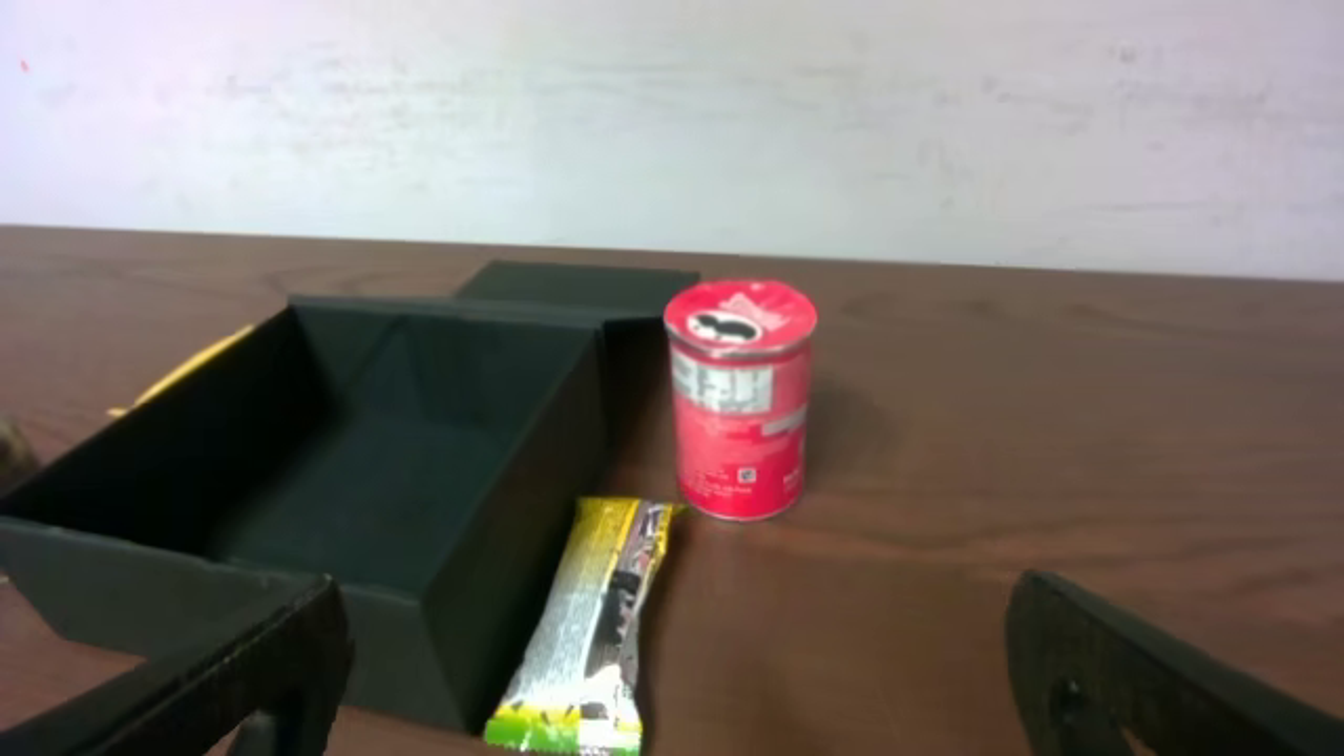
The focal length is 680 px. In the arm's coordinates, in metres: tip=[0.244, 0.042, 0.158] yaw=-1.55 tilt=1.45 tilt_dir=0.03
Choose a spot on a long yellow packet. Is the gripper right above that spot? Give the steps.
Long yellow packet: pixel (568, 712)
Where the gripper would land: below the image
Gap right in the image ≈ -0.049 m
Gap up in the image ≈ 0.085 m
Image right, in the arm's axes = (cos(yaw), sin(yaw)) = (cos(-1.55), sin(-1.55)) = (0.021, -1.000)
Image up, in the arm's axes = (-sin(yaw), cos(yaw)) = (1.000, 0.021)
Move = gap right × image right + gap up × image up = -0.049 × (0.021, -1.000) + 0.085 × (1.000, 0.021) = (0.084, 0.051) m
Goal = tip + move = (0.244, 0.042) + (0.084, 0.051) = (0.328, 0.093) m
Length of the move = √(0.084² + 0.051²) = 0.098 m
Lined up (within 0.02 m)? 0.098 ≥ 0.02, so no
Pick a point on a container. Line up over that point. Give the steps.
Container: pixel (740, 324)
Where the gripper would land: below the image
Gap right in the image ≈ 0.027 m
Gap up in the image ≈ 0.217 m
Image right, in the arm's axes = (cos(yaw), sin(yaw)) = (cos(-1.55), sin(-1.55)) = (0.021, -1.000)
Image up, in the arm's axes = (-sin(yaw), cos(yaw)) = (1.000, 0.021)
Move = gap right × image right + gap up × image up = 0.027 × (0.021, -1.000) + 0.217 × (1.000, 0.021) = (0.218, -0.022) m
Goal = tip + move = (0.244, 0.042) + (0.218, -0.022) = (0.462, 0.020) m
Length of the move = √(0.218² + (-0.022)²) = 0.219 m
Lined up before the move (within 0.02 m)? 0.219 ≥ 0.02, so no
